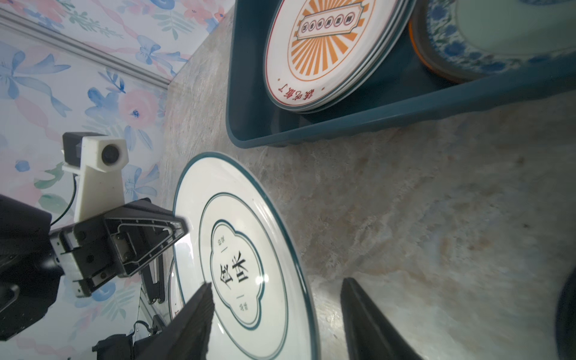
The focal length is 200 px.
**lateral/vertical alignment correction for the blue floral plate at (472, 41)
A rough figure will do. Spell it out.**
right by thirteen centimetres, up by eleven centimetres

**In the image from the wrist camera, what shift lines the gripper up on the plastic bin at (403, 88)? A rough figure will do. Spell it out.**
right by eleven centimetres, up by eight centimetres

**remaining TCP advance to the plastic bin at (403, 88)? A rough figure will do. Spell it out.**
thirteen centimetres

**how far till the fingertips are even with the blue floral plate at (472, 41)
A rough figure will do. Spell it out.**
ten centimetres

